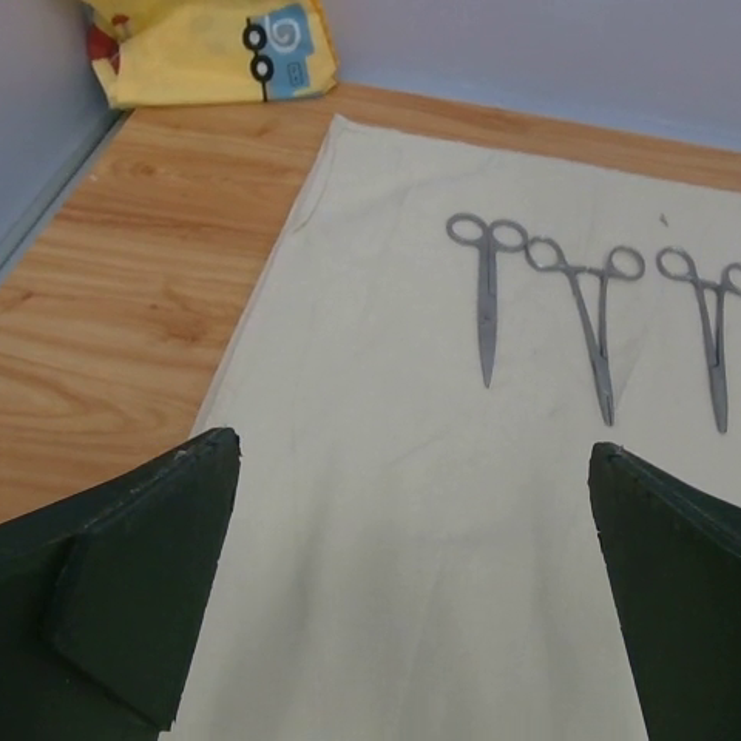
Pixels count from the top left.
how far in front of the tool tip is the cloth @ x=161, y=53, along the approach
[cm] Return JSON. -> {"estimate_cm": 38}
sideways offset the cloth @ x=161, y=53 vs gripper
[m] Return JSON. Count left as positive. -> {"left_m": 0.20}
